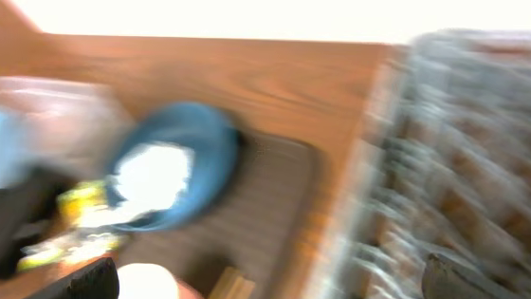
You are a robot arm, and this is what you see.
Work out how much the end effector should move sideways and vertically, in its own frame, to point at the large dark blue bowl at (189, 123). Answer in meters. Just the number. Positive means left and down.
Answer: 0.124, 0.063
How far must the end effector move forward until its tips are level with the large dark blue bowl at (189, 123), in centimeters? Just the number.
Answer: 38.9
